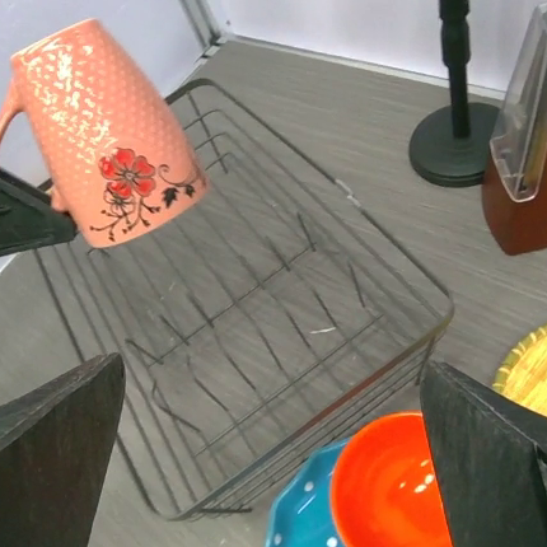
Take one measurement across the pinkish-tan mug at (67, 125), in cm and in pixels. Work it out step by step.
Actual span ≈ 10.8 cm
Edges: (13, 56), (150, 230)
Apparent span = √((150 - 13)² + (230 - 56)²) = 221 px
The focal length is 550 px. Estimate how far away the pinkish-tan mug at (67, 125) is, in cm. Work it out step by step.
Depth = focal length × actual span / apparent span = 550 × 10.8 / 221 = 26.9 cm
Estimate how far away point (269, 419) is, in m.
0.490
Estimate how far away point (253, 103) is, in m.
0.730
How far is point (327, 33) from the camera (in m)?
0.717
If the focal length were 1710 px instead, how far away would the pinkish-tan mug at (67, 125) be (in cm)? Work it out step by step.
Depth = focal length × actual span / apparent span = 1710 × 10.8 / 221 = 83.6 cm
